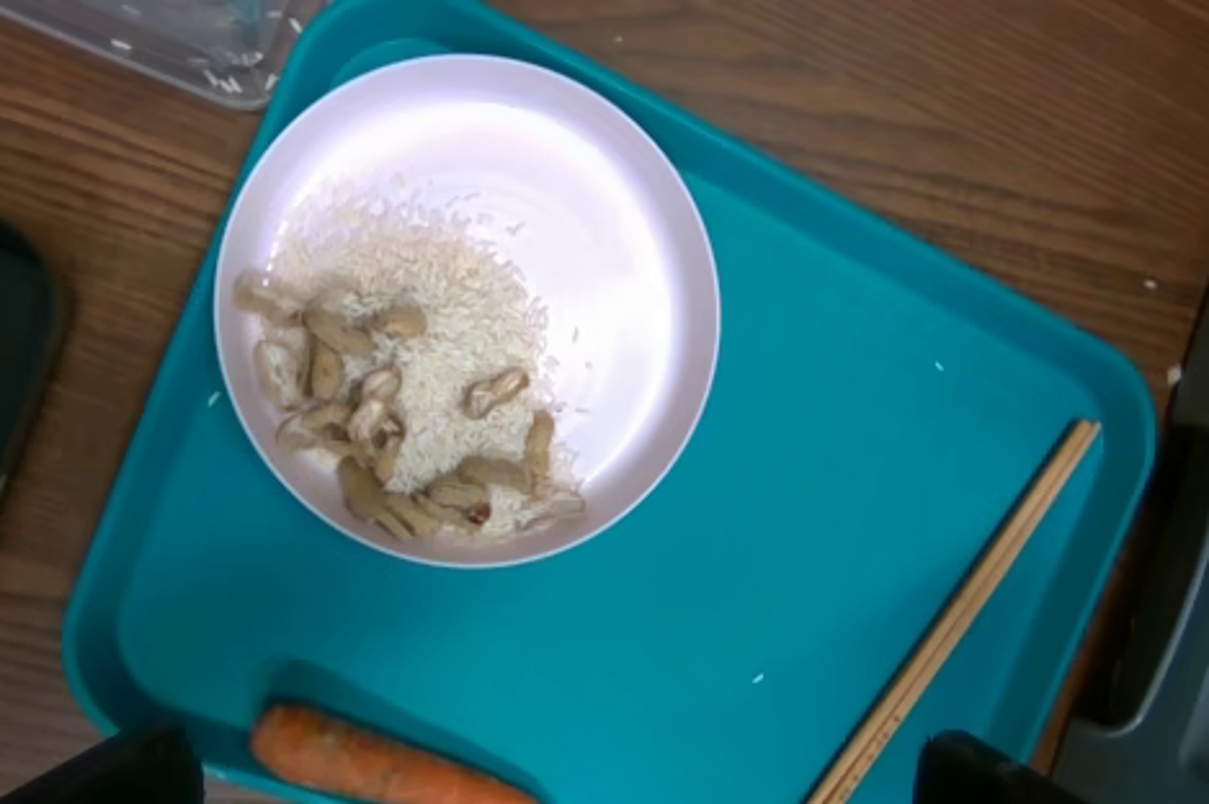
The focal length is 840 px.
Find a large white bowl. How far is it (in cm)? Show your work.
Location: (467, 124)
Opposite edges: (466, 57), (466, 565)
Apparent size = 565 − 57 = 508 px
True size ≈ 18.4 cm
Depth = focal length × true size ÷ apparent size = 840 × 18.4 ÷ 508 = 30.4 cm
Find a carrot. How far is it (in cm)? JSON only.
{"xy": [318, 751], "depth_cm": 30.5}
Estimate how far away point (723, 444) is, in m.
0.356
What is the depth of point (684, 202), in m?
0.319
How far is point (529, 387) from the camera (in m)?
0.325
